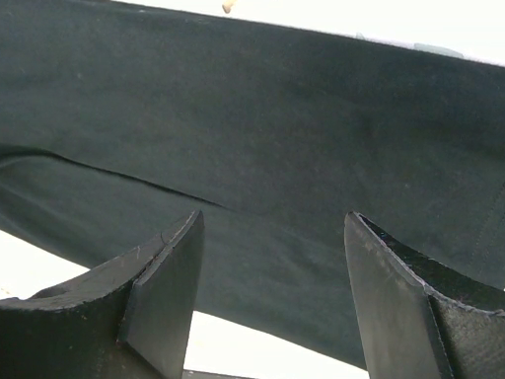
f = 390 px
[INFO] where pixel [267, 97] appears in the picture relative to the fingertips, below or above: Above.
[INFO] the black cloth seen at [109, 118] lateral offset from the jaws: Left 10 centimeters.
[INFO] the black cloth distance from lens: 24 centimeters.
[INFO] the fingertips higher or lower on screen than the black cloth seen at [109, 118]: Lower.
